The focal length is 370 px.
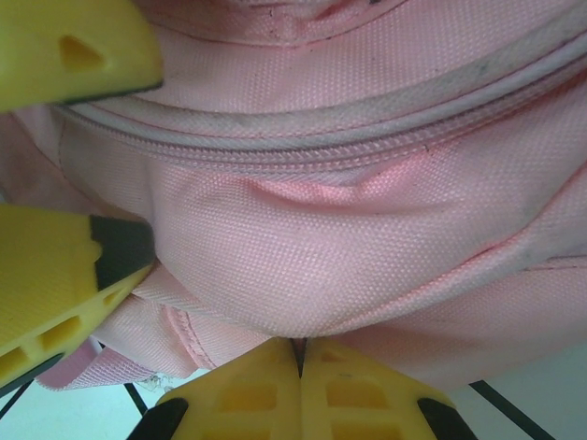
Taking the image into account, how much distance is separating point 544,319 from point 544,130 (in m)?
0.05

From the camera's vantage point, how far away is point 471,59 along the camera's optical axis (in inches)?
2.51

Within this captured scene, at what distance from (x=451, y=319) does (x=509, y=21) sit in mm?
68

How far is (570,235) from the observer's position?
0.07 meters

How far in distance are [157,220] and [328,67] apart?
0.184ft

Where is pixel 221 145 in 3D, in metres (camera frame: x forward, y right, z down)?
(0.078, -0.015, -0.016)

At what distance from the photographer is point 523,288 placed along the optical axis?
8.8 centimetres

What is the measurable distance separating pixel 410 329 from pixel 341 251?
4.1 cm

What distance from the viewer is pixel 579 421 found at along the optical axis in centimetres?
10.3

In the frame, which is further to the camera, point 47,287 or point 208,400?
point 47,287

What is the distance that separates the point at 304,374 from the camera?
0.233 ft

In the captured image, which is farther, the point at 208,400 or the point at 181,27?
the point at 181,27

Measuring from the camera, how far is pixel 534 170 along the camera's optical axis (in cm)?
6.7

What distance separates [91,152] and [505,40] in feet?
0.34

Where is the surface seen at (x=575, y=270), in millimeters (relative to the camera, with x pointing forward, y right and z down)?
(86, 66, 12)

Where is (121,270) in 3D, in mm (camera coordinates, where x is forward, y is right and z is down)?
(96, -45, 13)

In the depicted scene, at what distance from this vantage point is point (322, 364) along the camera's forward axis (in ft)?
0.25

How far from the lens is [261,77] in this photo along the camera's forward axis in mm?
78

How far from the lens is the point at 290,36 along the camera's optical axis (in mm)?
78

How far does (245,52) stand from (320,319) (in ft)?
0.20
